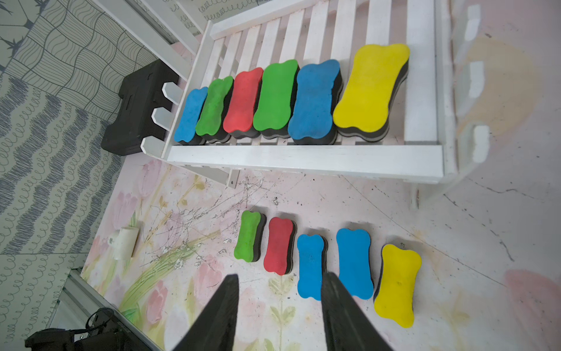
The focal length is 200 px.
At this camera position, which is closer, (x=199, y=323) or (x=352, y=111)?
(x=199, y=323)

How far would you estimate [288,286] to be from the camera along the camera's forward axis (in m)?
0.28

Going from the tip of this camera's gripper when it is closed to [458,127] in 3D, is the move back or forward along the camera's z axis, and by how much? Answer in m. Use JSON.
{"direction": "forward", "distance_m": 0.026}

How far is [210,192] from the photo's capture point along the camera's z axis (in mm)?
397

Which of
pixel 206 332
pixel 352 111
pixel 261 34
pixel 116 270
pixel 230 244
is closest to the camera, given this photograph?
pixel 206 332

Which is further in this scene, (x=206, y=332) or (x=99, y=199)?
(x=99, y=199)

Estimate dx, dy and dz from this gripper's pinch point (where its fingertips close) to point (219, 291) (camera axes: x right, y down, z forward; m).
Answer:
(-0.024, -0.005, -0.015)

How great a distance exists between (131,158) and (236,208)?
0.42 m

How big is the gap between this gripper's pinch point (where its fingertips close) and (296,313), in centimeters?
21.2

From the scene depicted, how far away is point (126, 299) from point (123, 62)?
0.62 metres

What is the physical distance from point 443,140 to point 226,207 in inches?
12.80

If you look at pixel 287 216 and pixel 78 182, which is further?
pixel 78 182

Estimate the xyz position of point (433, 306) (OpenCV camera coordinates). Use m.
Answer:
(0.165, 0.133, 0.207)

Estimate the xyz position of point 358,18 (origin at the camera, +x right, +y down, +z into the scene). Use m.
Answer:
(0.083, -0.146, 0.201)

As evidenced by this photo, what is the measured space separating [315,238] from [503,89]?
0.927 ft

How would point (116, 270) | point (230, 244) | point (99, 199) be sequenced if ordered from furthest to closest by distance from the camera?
point (99, 199)
point (116, 270)
point (230, 244)

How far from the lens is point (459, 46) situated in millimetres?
122

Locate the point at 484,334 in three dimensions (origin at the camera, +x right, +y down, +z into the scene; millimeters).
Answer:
(196, 144, 186)

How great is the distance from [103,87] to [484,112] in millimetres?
845

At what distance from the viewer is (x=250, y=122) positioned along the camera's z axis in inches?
7.50

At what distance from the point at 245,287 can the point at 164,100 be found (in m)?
0.48

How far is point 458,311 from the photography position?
0.20 meters

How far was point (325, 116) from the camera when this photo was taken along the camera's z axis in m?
0.15

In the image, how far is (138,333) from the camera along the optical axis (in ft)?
1.22

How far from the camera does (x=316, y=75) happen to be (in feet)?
0.56

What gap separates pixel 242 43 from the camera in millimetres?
276

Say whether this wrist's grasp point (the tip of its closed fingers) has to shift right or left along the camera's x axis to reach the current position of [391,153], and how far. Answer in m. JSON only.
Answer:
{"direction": "right", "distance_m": 0.078}
